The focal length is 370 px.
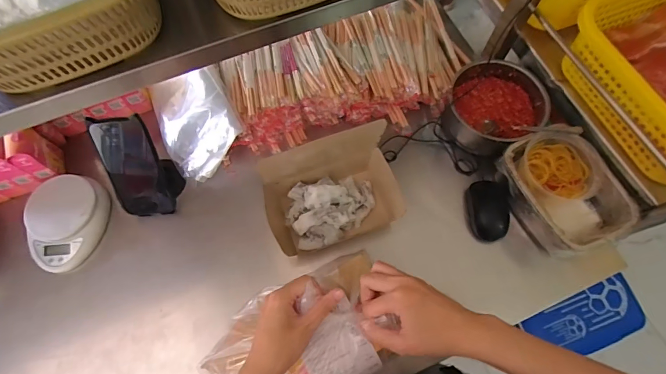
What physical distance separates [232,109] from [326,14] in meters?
0.256

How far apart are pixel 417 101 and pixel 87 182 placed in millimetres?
561

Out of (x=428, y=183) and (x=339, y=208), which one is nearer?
(x=339, y=208)

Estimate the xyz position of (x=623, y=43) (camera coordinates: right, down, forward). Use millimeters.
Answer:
(428, -211, 547)

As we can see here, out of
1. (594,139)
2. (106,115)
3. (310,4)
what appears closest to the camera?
(310,4)

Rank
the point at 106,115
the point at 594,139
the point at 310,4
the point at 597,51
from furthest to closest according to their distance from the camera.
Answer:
the point at 106,115, the point at 594,139, the point at 597,51, the point at 310,4

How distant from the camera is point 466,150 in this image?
641 millimetres

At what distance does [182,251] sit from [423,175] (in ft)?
1.385

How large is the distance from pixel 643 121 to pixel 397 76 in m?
0.352

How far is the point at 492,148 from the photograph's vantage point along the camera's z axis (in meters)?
0.631

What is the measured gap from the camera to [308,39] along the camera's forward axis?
0.653 m

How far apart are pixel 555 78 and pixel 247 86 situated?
502mm

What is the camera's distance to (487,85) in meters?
0.655

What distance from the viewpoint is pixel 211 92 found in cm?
60.0

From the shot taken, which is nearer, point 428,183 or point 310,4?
point 310,4

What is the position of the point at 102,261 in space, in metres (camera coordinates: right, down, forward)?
(-0.364, 0.117, 0.587)

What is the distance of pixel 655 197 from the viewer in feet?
1.727

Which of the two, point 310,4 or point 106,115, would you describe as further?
point 106,115

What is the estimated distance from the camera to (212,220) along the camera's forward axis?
618 mm

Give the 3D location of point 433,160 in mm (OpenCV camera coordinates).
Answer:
(178, -47, 661)

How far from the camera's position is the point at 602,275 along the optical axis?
1.851ft

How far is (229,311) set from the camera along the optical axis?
56.2cm

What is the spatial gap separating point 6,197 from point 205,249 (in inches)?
13.52
